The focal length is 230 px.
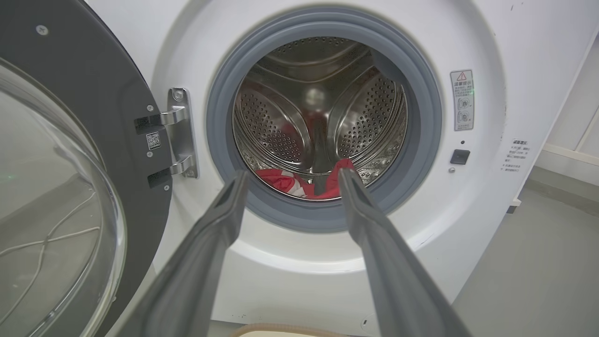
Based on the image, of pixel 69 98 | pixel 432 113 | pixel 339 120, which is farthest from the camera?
pixel 339 120

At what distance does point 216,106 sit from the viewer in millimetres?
325

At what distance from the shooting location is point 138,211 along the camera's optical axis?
289 mm

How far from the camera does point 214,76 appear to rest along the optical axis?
1.023ft

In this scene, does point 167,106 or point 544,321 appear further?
point 544,321

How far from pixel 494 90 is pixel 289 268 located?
0.42 m

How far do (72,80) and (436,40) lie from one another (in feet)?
1.26

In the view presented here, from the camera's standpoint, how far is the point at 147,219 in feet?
0.99

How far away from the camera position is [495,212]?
13.62 inches

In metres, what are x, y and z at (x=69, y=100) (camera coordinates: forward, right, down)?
(0.201, -0.207, -0.055)

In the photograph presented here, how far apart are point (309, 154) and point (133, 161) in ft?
1.80

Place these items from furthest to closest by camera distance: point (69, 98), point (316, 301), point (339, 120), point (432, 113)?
point (339, 120), point (316, 301), point (432, 113), point (69, 98)

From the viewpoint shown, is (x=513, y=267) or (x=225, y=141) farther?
(x=513, y=267)

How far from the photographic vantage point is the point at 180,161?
343mm

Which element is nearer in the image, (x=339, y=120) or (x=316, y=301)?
(x=316, y=301)

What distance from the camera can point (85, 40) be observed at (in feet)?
0.66

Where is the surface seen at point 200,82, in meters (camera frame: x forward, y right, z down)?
(0.315, -0.133, -0.109)

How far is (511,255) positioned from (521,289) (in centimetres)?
16.5

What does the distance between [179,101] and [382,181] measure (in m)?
0.35

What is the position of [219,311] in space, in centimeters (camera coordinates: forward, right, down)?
(50.4, -17.4, 33.2)

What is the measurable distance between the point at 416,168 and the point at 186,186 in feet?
1.21

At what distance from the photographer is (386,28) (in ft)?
0.88

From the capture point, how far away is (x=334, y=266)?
0.43 metres
